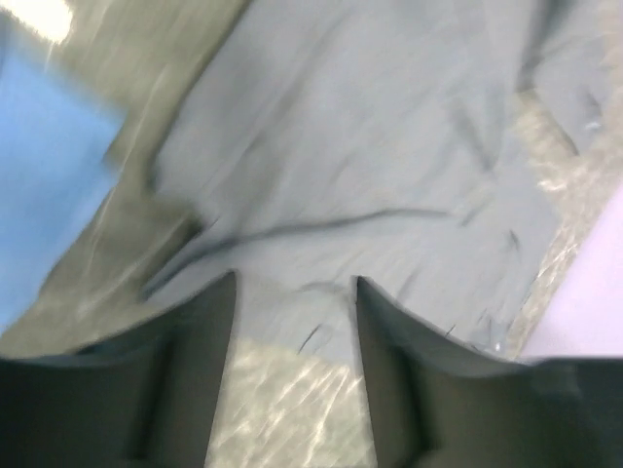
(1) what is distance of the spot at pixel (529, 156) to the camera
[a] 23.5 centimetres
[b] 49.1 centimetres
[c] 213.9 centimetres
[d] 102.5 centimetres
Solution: [b]
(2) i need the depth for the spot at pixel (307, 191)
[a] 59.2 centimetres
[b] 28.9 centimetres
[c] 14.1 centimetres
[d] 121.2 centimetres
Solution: [b]
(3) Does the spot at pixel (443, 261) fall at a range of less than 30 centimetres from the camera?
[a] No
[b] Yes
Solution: [a]
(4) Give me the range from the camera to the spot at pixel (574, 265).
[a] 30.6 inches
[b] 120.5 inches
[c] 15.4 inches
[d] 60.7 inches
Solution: [a]
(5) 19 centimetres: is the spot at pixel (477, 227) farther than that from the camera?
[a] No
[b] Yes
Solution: [b]
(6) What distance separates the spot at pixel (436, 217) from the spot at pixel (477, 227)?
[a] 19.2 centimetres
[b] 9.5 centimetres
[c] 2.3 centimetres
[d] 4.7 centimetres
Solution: [b]
